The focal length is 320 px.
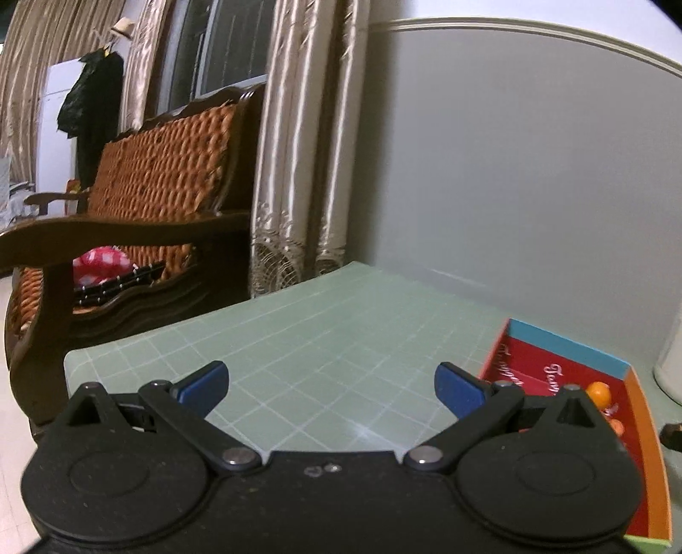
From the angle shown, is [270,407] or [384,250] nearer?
[270,407]

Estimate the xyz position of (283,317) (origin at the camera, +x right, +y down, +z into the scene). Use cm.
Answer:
(-6.2, 3.3, 37.9)

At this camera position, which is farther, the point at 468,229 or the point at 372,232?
the point at 372,232

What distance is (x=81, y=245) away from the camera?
0.390 metres

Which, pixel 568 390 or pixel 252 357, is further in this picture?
pixel 252 357

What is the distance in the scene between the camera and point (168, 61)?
1.294 metres

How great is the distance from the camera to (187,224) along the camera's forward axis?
1.849 ft

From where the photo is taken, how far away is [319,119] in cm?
54.0

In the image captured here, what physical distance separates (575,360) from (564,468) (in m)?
0.305

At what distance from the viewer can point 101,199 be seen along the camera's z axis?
1.289 metres

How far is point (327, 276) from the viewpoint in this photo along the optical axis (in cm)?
53.3

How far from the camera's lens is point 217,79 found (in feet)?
3.613

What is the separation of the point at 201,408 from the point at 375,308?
0.349 meters

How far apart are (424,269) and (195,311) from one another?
510 mm

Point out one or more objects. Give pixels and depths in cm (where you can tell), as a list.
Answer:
- wicker bench (162,179): 82.8 cm
- box (648,448)
- orange fruit (597,392): 22.4 cm

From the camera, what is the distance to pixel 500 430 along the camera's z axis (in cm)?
7.2

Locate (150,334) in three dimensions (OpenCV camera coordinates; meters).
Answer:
(-0.195, 0.048, 0.294)

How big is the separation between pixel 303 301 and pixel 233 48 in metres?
1.451
